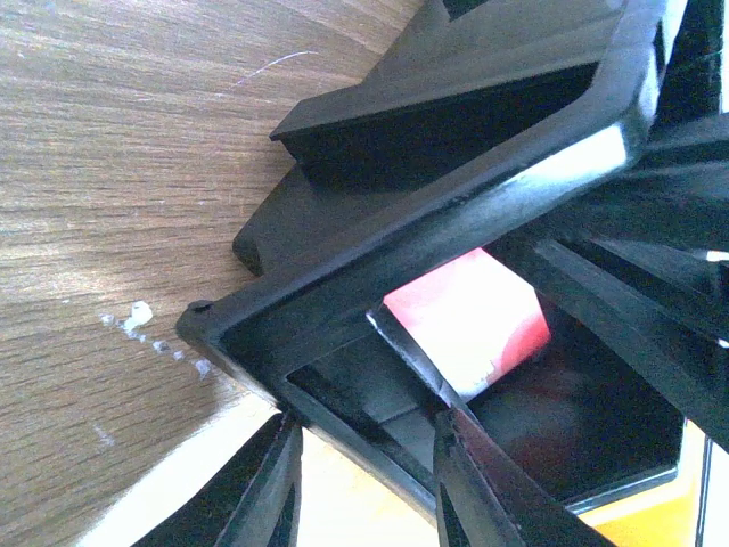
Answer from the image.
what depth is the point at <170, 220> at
3.5 inches.
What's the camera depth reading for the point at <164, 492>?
3.7 inches.
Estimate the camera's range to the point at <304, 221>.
3.3 inches.
